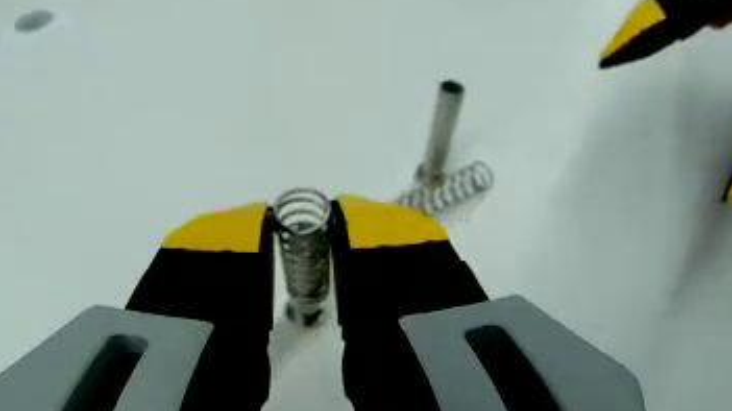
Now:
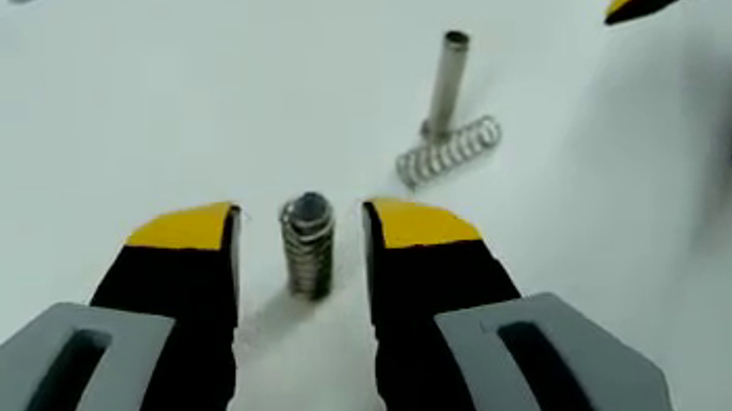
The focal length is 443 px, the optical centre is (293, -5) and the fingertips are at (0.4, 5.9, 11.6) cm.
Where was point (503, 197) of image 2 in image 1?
[496, 237]
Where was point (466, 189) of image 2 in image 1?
[457, 229]
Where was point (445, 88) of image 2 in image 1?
[439, 135]
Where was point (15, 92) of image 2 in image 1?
[20, 119]
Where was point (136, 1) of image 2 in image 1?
[140, 35]
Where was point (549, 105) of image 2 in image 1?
[541, 150]
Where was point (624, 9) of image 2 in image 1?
[619, 53]
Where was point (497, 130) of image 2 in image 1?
[489, 174]
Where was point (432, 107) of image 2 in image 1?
[427, 152]
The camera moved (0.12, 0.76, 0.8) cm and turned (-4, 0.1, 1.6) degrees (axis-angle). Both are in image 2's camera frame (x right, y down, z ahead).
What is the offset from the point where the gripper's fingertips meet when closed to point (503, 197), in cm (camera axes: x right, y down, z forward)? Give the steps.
Same point in image 1: (496, 237)
Lens distortion: too large to triangulate
Depth ~ 16.6 cm
Right of the camera ~ 9.3 cm
Down from the camera ~ 8.9 cm
Offset = (right, down, depth) - fingertips = (9.3, 8.9, 16.6) - (0.4, 5.9, 11.6) = (8.9, 3.0, 5.0) cm
Between the fingers? no
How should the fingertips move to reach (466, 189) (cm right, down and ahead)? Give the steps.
Same point in image 1: (457, 229)
Lens distortion: too large to triangulate
Depth ~ 17.3 cm
Right of the camera ~ 7.7 cm
Down from the camera ~ 8.6 cm
Offset = (right, down, depth) - fingertips = (7.7, 8.6, 17.3) - (0.4, 5.9, 11.6) = (7.3, 2.7, 5.7) cm
Between the fingers? no
